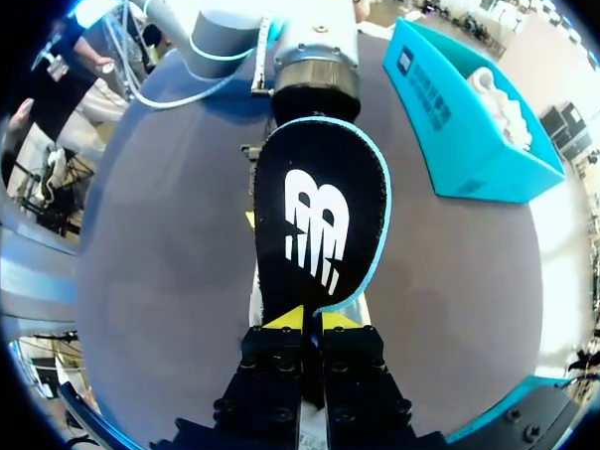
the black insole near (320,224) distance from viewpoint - 103 millimetres
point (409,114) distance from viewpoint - 296 millimetres
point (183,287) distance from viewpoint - 217 millimetres
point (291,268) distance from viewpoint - 110 millimetres
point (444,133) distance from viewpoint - 216 millimetres
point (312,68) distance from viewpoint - 111 millimetres
